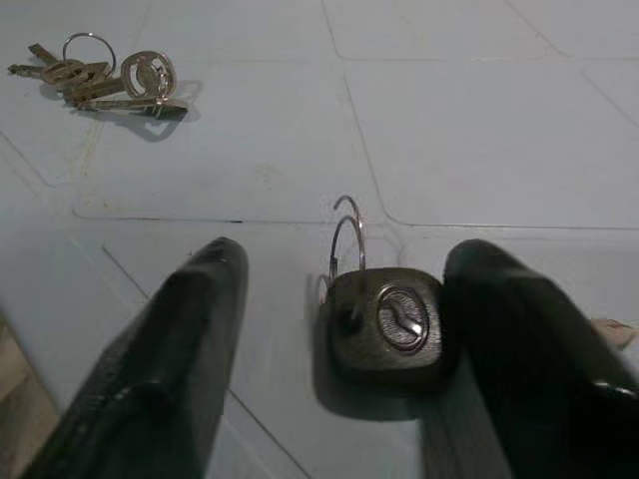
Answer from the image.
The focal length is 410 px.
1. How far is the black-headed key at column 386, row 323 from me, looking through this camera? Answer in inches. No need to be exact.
3 in
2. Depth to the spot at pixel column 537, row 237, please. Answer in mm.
128 mm
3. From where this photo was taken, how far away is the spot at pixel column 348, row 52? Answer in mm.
200 mm
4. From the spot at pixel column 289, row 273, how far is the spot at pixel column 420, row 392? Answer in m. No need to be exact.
0.05 m
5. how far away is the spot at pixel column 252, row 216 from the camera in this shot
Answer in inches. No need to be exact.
5 in
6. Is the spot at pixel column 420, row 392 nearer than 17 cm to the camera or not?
yep
